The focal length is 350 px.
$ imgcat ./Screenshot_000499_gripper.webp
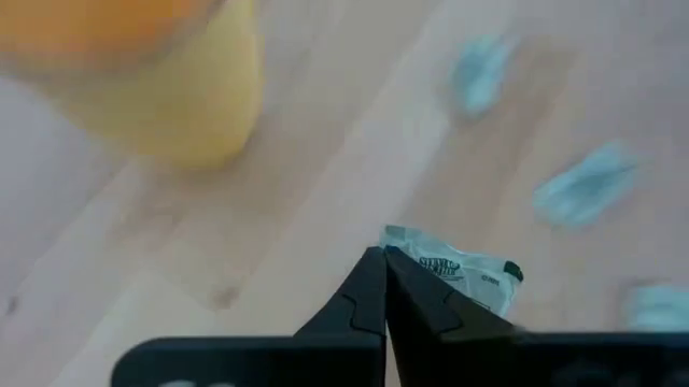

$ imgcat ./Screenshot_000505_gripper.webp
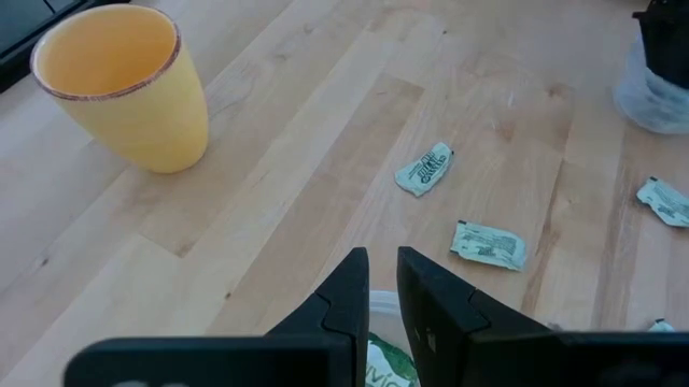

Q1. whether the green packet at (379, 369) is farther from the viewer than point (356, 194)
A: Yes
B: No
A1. B

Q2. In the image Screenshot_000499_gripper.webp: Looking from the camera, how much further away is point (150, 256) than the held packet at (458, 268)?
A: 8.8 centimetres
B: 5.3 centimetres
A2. B

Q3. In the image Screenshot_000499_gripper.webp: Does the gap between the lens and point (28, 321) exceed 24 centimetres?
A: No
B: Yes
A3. A

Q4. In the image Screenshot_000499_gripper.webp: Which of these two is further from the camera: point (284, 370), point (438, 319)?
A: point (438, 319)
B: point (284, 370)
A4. A

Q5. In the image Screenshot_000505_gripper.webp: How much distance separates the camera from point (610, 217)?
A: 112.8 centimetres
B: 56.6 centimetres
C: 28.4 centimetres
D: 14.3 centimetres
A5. C

